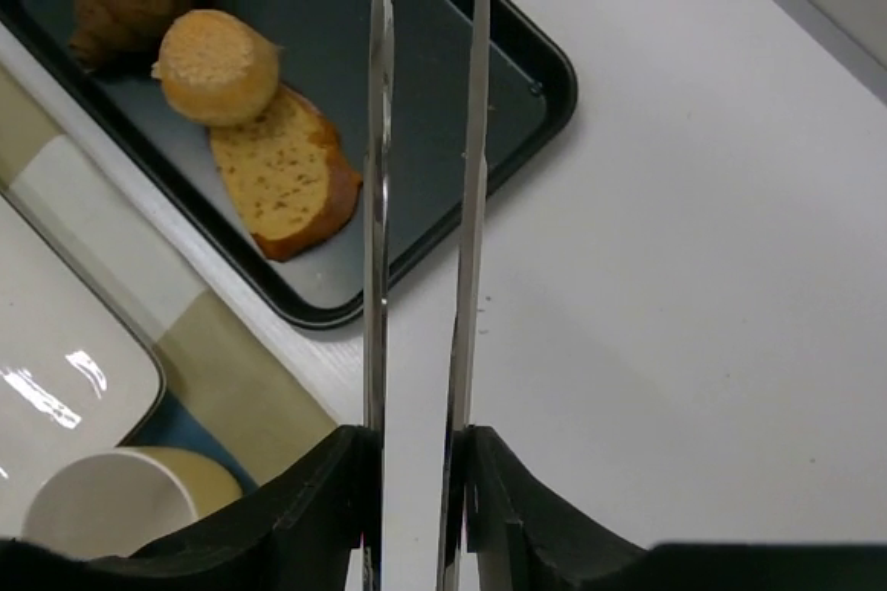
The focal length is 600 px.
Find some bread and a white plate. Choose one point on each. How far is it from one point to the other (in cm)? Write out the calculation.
Bread: pixel (290, 182), depth ~ 35.9 cm
White plate: pixel (46, 381), depth ~ 35.2 cm
Difference across the image ~ 18.7 cm
Depth difference = 35.9 - 35.2 = 0.7 cm
Distance = sqrt(difference across the image**2 + depth difference**2) = sqrt(18.7**2 + 0.7**2) = 18.7 cm
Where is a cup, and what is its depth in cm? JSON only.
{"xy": [113, 500], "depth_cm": 28.0}
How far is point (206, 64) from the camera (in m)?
0.327
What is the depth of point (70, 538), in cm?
27.4
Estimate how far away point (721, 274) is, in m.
0.380
